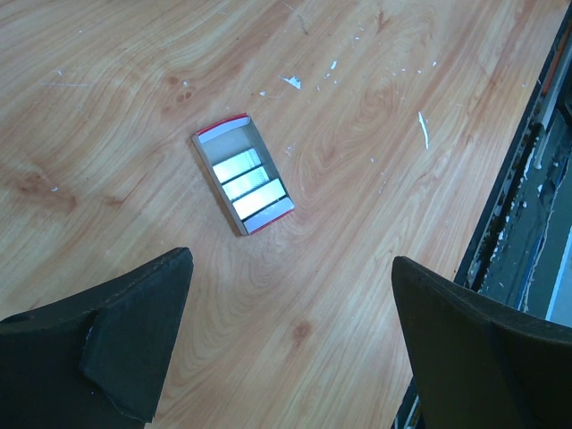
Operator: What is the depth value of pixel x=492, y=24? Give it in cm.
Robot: about 39.1 cm
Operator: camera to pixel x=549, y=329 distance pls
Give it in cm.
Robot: about 7.5 cm
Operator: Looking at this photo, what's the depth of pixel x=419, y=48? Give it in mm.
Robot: about 321 mm
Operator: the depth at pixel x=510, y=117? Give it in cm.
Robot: about 39.5 cm
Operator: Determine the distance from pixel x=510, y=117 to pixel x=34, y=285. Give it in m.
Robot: about 0.463 m
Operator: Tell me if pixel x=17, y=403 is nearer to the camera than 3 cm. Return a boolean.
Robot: false
